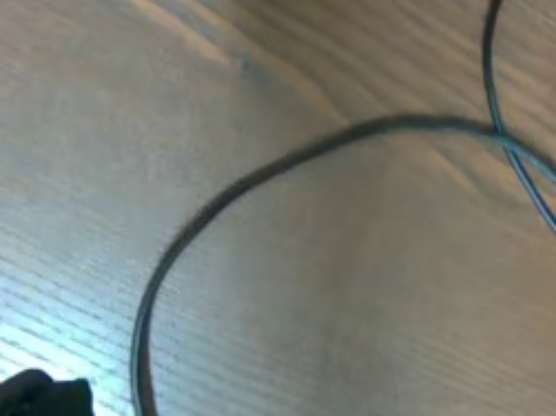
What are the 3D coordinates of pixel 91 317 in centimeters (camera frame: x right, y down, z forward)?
(-8.1, 4.8, 34.3)

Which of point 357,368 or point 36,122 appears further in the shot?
point 357,368

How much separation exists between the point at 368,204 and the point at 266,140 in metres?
0.06

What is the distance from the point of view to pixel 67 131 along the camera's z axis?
33.8cm

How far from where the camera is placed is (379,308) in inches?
14.12

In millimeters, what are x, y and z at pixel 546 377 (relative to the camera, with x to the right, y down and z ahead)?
(142, 91, 371)

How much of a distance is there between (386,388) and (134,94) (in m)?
0.19

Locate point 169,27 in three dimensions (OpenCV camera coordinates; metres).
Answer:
(-0.049, -0.084, 0.341)

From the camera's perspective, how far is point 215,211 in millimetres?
348

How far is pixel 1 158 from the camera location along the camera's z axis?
0.34m

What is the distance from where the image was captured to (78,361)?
34.3cm

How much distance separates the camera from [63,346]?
342 mm

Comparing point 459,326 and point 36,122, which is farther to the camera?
point 459,326

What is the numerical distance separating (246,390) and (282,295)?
4.7 cm

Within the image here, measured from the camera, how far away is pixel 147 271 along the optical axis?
345mm

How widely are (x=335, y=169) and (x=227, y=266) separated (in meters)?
0.07

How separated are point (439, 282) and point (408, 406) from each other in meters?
0.06

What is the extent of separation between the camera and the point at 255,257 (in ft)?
1.15

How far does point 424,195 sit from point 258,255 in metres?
0.09

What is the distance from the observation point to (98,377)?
344 millimetres
